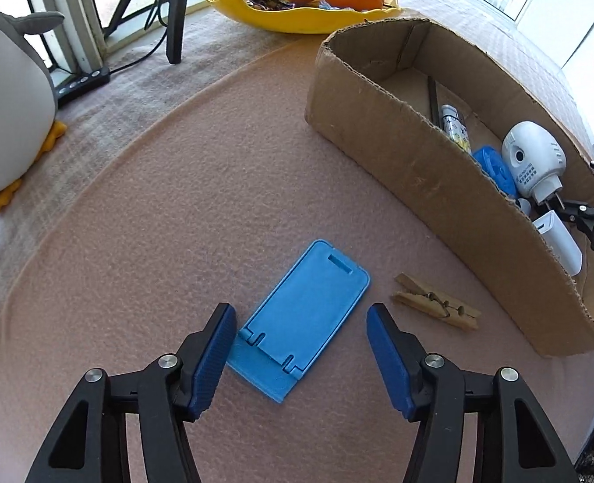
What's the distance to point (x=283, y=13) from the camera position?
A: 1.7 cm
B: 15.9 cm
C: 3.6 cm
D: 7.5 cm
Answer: B
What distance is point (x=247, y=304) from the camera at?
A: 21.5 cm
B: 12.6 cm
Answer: B
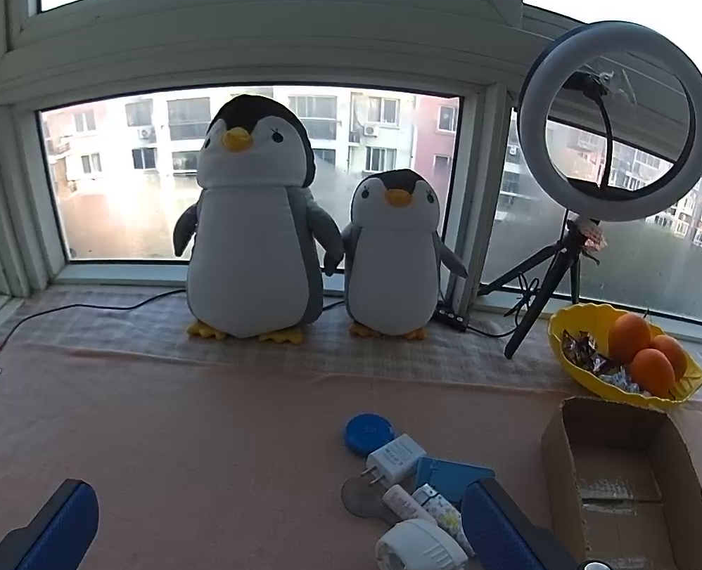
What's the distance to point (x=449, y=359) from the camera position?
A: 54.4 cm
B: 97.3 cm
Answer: A
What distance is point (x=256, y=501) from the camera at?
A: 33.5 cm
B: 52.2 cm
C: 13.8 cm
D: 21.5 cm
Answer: A
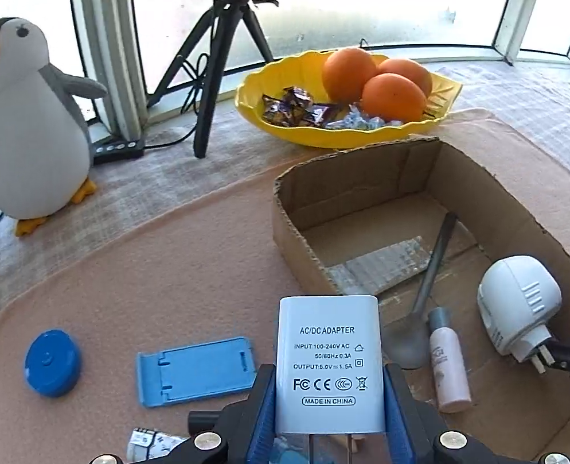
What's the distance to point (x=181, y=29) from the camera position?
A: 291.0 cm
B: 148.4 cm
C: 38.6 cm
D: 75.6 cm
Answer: C
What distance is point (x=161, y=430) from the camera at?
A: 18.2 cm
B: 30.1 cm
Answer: A
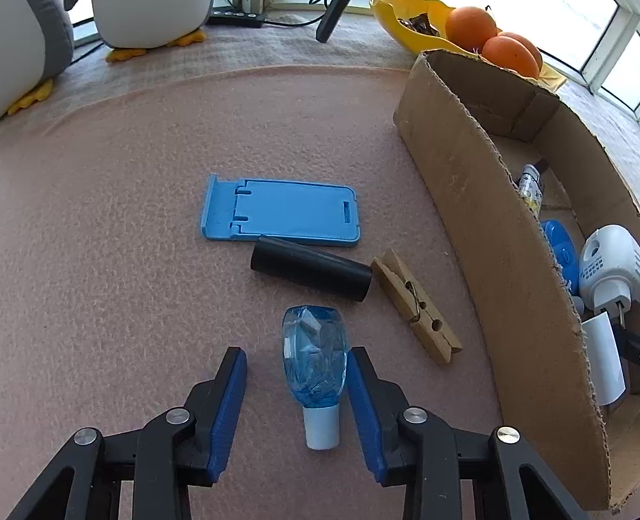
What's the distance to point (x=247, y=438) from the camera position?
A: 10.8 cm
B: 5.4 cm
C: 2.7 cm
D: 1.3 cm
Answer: A
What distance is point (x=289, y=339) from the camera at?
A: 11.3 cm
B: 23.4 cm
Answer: A
